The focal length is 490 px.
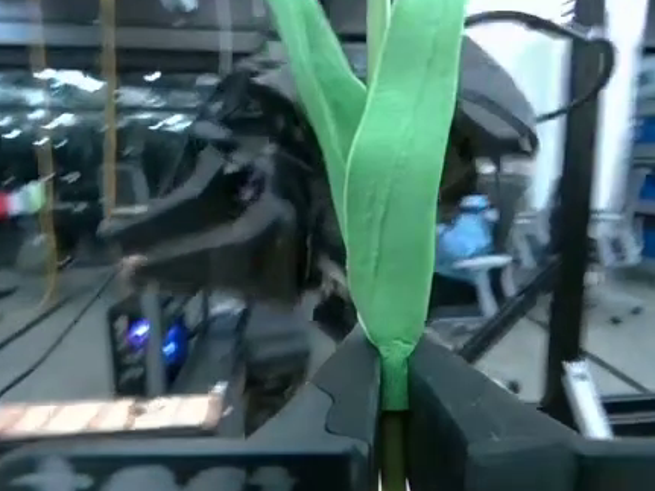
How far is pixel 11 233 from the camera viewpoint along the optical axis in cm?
424.5

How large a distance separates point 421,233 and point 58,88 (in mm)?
4878

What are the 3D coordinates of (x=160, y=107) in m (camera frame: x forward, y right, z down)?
(4.278, -1.425, -1.180)

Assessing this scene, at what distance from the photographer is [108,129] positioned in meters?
4.27

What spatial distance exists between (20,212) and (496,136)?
14.264ft

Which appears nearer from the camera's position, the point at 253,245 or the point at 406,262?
the point at 406,262

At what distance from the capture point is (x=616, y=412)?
628 millimetres

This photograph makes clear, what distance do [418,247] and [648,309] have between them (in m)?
4.60

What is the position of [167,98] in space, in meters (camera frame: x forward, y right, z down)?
(4.272, -1.358, -1.256)

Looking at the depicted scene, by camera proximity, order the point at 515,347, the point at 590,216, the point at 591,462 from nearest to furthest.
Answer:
1. the point at 591,462
2. the point at 590,216
3. the point at 515,347

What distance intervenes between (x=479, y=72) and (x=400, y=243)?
231 mm

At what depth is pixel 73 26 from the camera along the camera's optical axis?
4134 mm

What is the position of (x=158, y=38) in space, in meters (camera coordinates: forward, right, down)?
(4.158, -1.396, -1.714)

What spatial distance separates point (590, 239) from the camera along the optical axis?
1.831ft

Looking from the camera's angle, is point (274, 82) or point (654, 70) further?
point (654, 70)

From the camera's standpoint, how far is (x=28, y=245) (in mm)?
4255

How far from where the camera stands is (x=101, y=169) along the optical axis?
4.31m

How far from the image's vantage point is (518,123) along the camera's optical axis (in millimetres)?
274

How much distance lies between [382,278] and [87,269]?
4.92m

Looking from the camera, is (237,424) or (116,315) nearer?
(237,424)

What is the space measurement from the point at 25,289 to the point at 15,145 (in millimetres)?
1225

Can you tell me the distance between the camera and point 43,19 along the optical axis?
4107mm

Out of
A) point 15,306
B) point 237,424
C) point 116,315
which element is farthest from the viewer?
point 15,306
